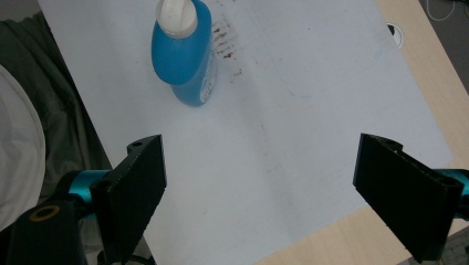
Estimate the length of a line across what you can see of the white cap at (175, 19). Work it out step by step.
Physical span ≈ 3.1 cm
Opposite edges: (157, 19), (196, 19)
Span in the image = 196 - 157 = 39 px
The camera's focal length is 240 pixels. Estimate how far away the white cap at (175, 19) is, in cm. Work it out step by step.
Depth = focal length · physical span / span in the image = 240 · 3.1 / 39 = 19.1 cm
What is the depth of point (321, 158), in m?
0.38
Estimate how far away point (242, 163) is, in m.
0.38
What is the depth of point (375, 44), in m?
0.40
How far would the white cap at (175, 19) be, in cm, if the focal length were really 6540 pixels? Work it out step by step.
Depth = focal length · physical span / span in the image = 6540 · 3.1 / 39 = 519.8 cm
